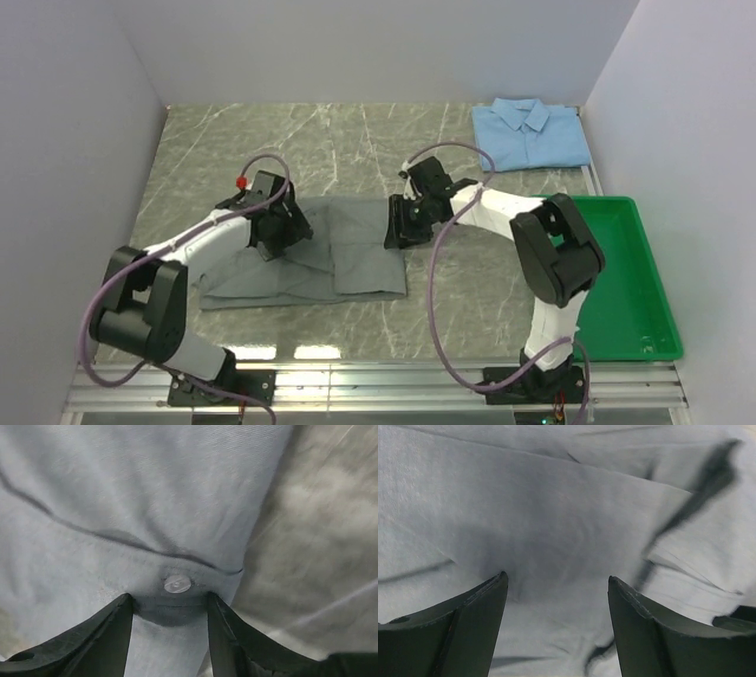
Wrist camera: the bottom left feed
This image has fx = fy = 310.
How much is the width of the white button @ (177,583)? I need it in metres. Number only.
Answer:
0.015
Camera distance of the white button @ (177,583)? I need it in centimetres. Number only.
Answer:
15.3
